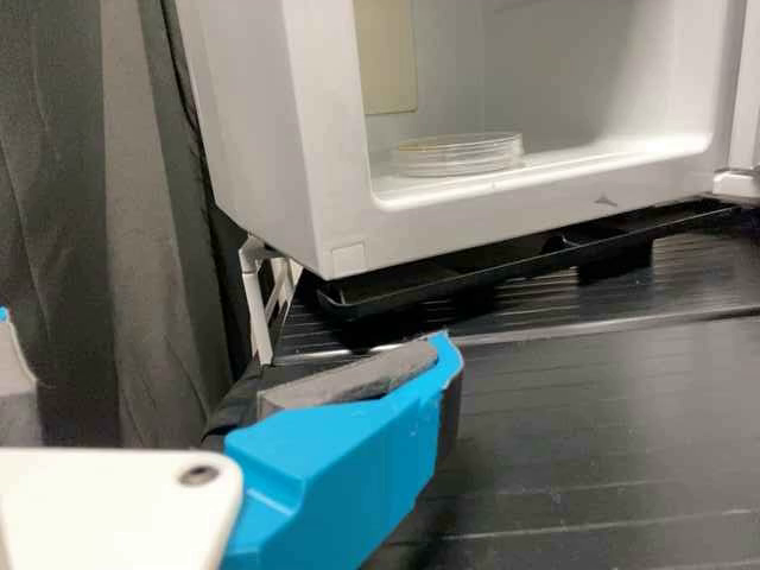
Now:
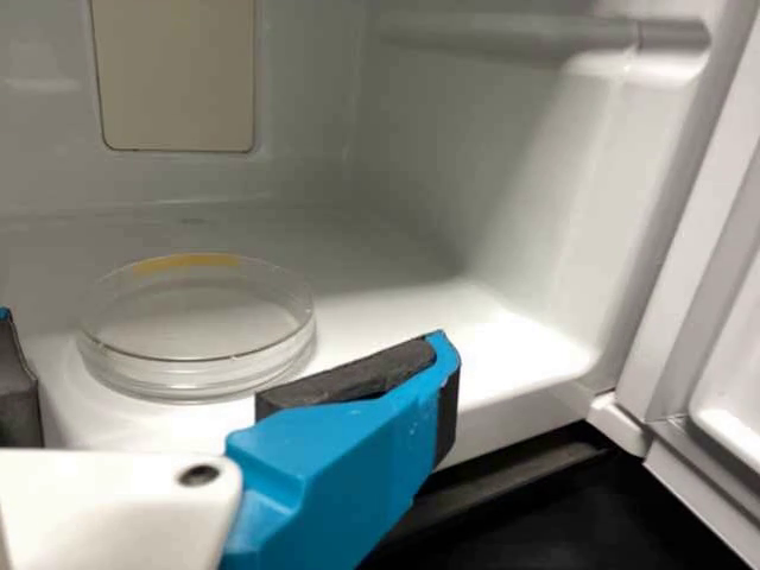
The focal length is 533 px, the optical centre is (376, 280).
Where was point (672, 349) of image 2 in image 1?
[757, 110]
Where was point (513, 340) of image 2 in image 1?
[648, 148]
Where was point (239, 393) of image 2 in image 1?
[492, 175]
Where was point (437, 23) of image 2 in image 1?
out of view
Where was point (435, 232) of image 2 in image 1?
[566, 122]
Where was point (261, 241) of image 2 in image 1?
hidden
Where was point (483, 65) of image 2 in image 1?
out of view
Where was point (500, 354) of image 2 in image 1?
[642, 151]
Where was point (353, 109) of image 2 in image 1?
[480, 67]
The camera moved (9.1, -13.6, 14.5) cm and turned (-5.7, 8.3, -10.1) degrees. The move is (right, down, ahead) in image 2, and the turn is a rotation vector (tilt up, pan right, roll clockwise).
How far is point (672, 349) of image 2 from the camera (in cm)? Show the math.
Match in image 1: (757, 110)
Lens distortion: small
With the camera's turn undone = (757, 110) rotated by (5.7, -8.3, 10.1) degrees = (686, 128)
Parallax in y = 128 - 349 = -221 px
Pixels from centre = 128 - 280 = -152 px
Depth = (focal length · move down - pixels from centre · move ahead) / parallax = (533 · (-13.6) - (-152) · 14.5) / (-221) = (-7248.8 - (-2204)) / (-221) = -5044.8 / (-221) = 22.8 cm
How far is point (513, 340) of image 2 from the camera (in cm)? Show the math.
Match in image 1: (648, 148)
Lens distortion: small
With the camera's turn undone = (648, 148) rotated by (5.7, -8.3, 10.1) degrees = (585, 143)
Parallax in y = 143 - 340 = -197 px
Pixels from centre = 143 - 280 = -137 px
Depth = (focal length · move down - pixels from centre · move ahead) / parallax = (533 · (-13.6) - (-137) · 14.5) / (-197) = (-7248.8 - (-1986.5)) / (-197) = -5262.3 / (-197) = 26.7 cm
